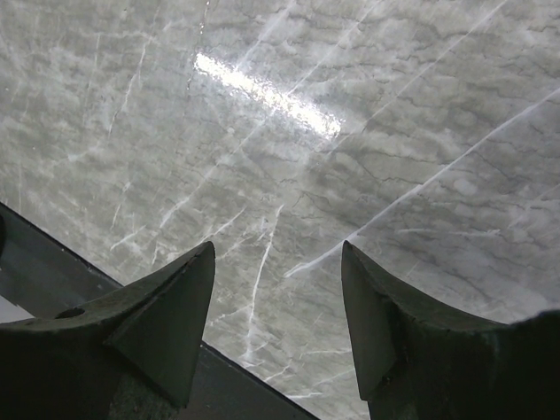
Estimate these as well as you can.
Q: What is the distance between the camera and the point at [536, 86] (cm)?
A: Approx. 13.2cm.
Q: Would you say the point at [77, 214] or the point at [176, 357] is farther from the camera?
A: The point at [77, 214].
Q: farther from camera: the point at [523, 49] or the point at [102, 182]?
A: The point at [102, 182].
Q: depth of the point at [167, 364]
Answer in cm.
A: Approx. 9.5cm.
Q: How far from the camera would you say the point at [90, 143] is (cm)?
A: Approx. 24.5cm.
